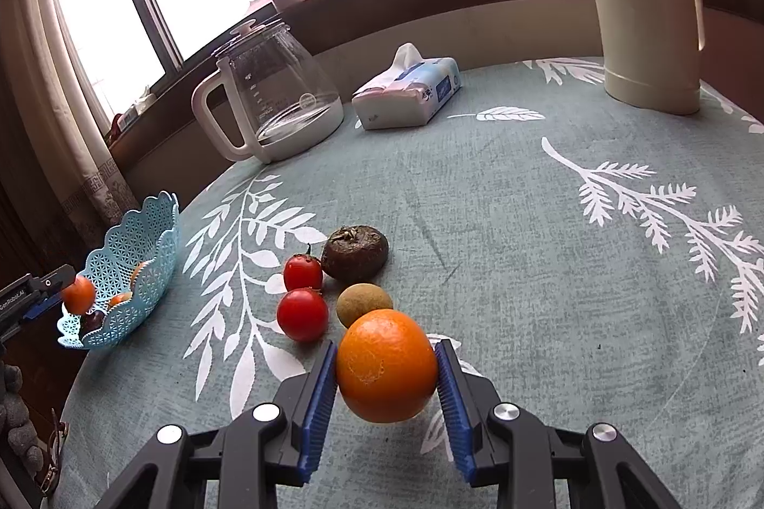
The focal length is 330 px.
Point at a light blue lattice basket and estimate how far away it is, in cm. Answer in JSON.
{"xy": [147, 233], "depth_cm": 35.2}
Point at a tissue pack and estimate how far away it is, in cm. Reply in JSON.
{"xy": [403, 96], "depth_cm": 33.2}
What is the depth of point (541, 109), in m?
0.282
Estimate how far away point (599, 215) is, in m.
0.169
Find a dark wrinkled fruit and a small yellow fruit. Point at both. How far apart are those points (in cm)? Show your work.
Dark wrinkled fruit: pixel (357, 250), depth ~ 19.8 cm
Small yellow fruit: pixel (360, 299), depth ~ 16.5 cm
Gap in the image plane ~ 2.6 cm
Depth gap = 19.8 - 16.5 = 3.3 cm
Distance = sqrt(gap in the image plane**2 + depth gap**2) = sqrt(2.6**2 + 3.3**2) = 4.2 cm
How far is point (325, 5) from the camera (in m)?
0.468
